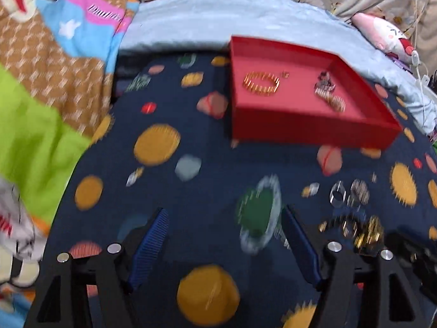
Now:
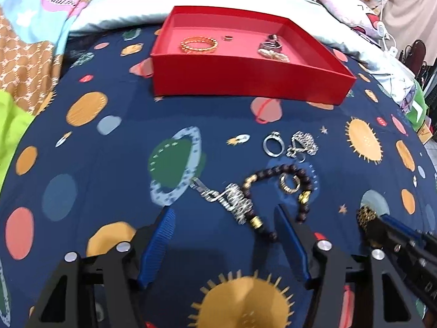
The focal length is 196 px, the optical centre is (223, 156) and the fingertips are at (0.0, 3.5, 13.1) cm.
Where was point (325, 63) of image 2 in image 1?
[375, 109]
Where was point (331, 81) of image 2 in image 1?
[382, 132]
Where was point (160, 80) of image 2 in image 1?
[241, 129]
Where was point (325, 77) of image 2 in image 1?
[378, 130]
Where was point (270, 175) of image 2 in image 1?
[335, 223]
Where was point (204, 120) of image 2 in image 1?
[280, 170]
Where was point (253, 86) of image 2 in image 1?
[318, 137]
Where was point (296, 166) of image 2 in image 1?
[354, 215]
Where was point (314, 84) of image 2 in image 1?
[369, 135]
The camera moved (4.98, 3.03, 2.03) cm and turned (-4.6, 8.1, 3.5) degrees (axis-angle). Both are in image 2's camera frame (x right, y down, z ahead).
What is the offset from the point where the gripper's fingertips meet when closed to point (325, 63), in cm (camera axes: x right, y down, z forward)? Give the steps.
Same point in image 1: (375, 109)
Lens distortion: too large to triangulate
Depth by eye: about 24.7 cm
Right of the camera: about 15.8 cm
Down from the camera: about -14.3 cm
From the fingertips = (right, down, depth) - fingertips = (15.8, -14.3, 24.7) - (0.0, 3.5, 13.1) = (15.8, -17.8, 11.6) cm
Would closing now pinch that exact spot? no
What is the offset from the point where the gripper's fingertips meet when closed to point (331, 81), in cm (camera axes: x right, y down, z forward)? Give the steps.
Same point in image 1: (382, 132)
Lens distortion: too large to triangulate
Depth by eye: about 19.6 cm
Right of the camera: about 13.0 cm
Down from the camera: about -9.0 cm
From the fingertips = (right, down, depth) - fingertips = (13.0, -9.0, 19.6) - (0.0, 3.5, 13.1) = (13.0, -12.5, 6.5) cm
Would closing now pinch that exact spot? no
